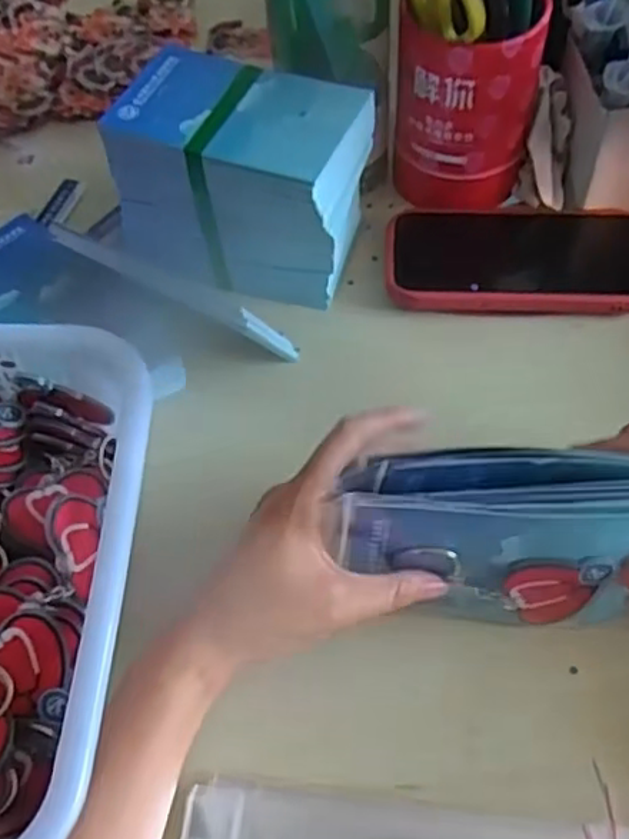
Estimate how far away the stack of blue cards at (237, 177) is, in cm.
49.4
